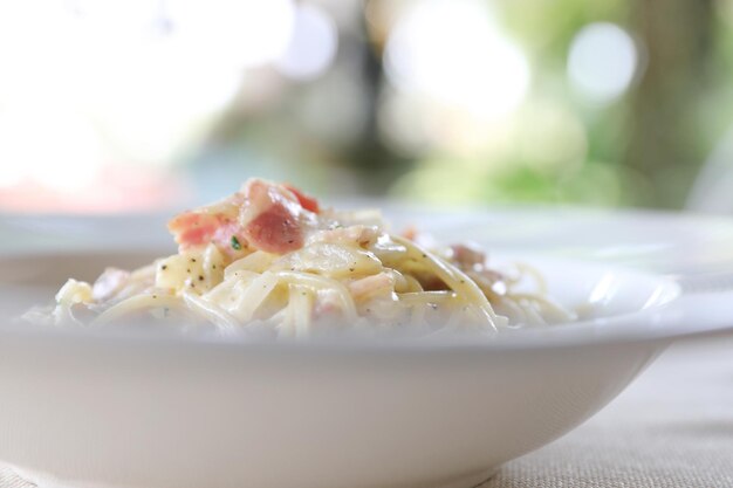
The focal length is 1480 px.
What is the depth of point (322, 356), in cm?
25.5
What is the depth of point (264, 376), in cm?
26.1
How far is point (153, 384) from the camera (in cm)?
26.6
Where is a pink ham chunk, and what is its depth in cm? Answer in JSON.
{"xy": [246, 221], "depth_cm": 37.7}
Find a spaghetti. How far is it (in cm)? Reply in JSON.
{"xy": [306, 277], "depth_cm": 35.9}
